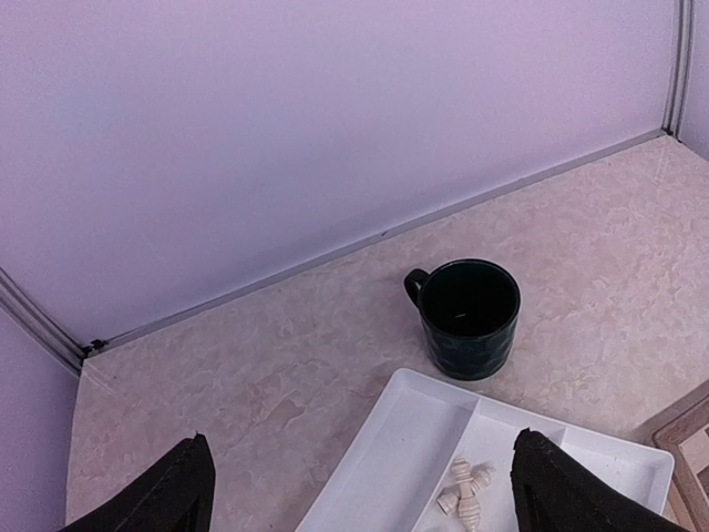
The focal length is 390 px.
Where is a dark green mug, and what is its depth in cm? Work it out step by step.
Location: (471, 316)
Opposite edges: (455, 260), (482, 378)
Size in pixels = √((482 - 455)² + (378 - 260)²) = 121 px
Real size ≈ 11.3 cm
Depth = focal length · real size / size in pixels = 390 · 11.3 / 121 = 36.4 cm
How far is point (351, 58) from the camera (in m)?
0.399
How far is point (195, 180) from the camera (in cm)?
44.0
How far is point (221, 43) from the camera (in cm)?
34.8
